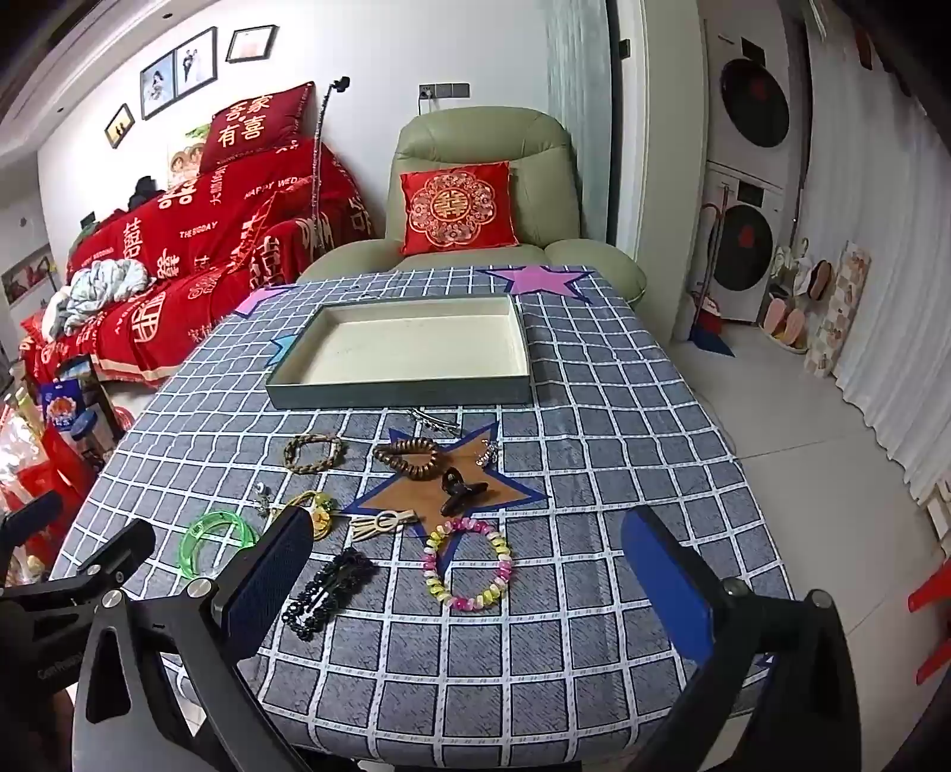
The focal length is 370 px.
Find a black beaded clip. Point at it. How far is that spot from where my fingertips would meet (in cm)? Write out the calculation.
Where the fingertips would meet: at (468, 506), depth ≈ 12.9 cm
Black beaded clip: at (460, 492), depth ≈ 28.1 cm
Ahead = object depth − fingertip depth = 28.1 − 12.9 = 15.2 cm
Right of the fingertips ≈ -0.5 cm
Down from the fingertips ≈ 3.1 cm
Distance = √(ahead² + right² + down²) = √(15.2² + (-0.5)² + 3.1²) = 15.5 cm
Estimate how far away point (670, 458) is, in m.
0.307
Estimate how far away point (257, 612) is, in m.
0.066
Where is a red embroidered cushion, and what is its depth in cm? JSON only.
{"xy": [460, 207], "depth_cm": 114.3}
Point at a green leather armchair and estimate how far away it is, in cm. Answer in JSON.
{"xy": [523, 138], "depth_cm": 117.6}
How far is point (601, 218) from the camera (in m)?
1.287
